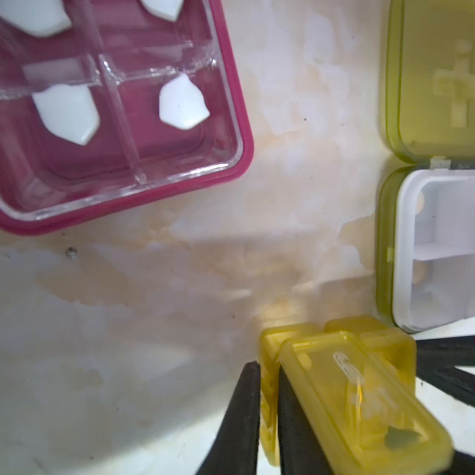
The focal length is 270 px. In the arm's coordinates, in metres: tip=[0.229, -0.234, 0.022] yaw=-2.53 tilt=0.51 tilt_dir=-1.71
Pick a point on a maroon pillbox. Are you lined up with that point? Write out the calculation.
Maroon pillbox: pixel (169, 154)
Where the gripper would land: (255, 363)
Gap right in the image ≈ -0.030 m
Gap up in the image ≈ 0.072 m
Image right, in the arm's axes = (cos(yaw), sin(yaw)) = (cos(-2.53), sin(-2.53)) = (-0.819, -0.574)
Image up, in the arm's axes = (-sin(yaw), cos(yaw)) = (0.574, -0.819)
Move = gap right × image right + gap up × image up = -0.030 × (-0.819, -0.574) + 0.072 × (0.574, -0.819) = (0.066, -0.042) m
Goal = tip + move = (0.229, -0.234) + (0.066, -0.042) = (0.295, -0.276) m
Distance to move = √(0.066² + (-0.042)²) = 0.078 m
Lined up (within 0.02 m)? 0.078 ≥ 0.02, so no
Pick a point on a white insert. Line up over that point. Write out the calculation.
White insert: pixel (468, 246)
Where the gripper would land: (255, 363)
Gap right in the image ≈ 0.096 m
Gap up in the image ≈ 0.040 m
Image right, in the arm's axes = (cos(yaw), sin(yaw)) = (cos(-2.53), sin(-2.53)) = (-0.819, -0.574)
Image up, in the arm's axes = (-sin(yaw), cos(yaw)) = (0.574, -0.819)
Move = gap right × image right + gap up × image up = 0.096 × (-0.819, -0.574) + 0.040 × (0.574, -0.819) = (-0.056, -0.088) m
Goal = tip + move = (0.229, -0.234) + (-0.056, -0.088) = (0.173, -0.322) m
Distance to move = √((-0.056)² + (-0.088)²) = 0.104 m
Already lined up (within 0.02 m)? 0.104 ≥ 0.02, so no
